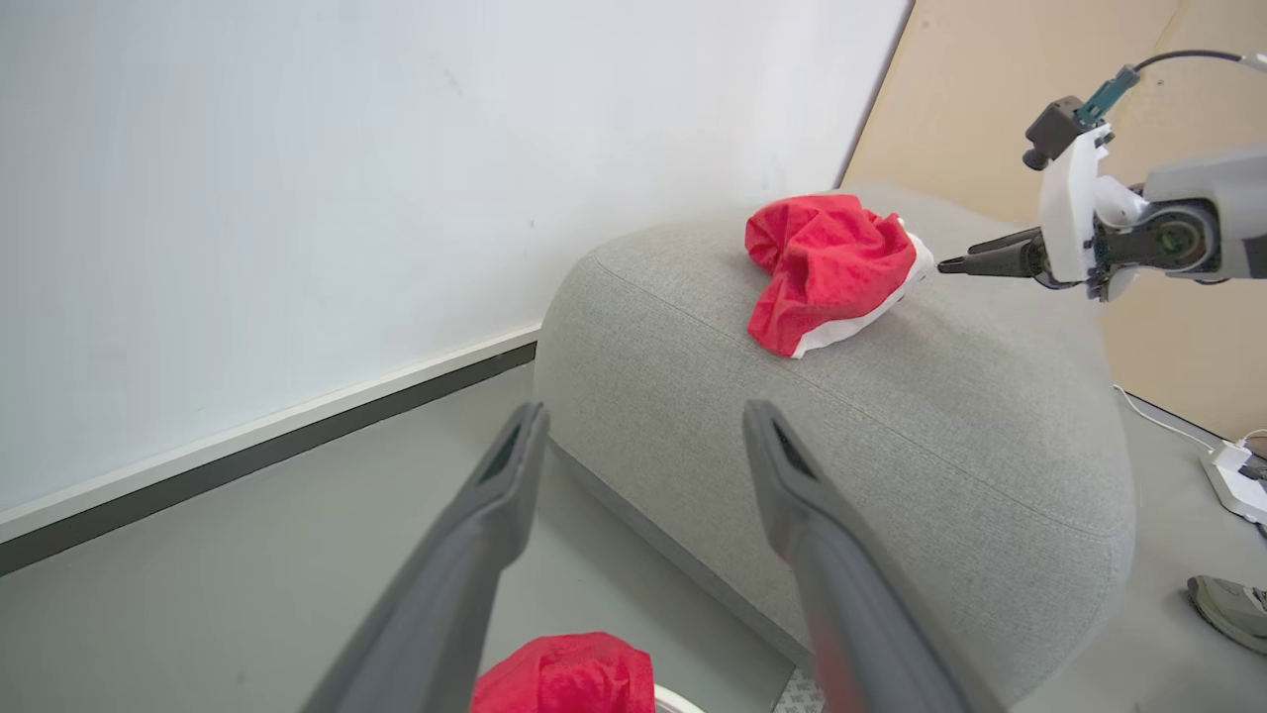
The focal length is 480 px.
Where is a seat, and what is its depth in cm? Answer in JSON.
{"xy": [940, 445], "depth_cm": 34.9}
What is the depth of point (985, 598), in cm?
32.8
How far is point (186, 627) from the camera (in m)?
0.424
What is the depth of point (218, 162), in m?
0.408
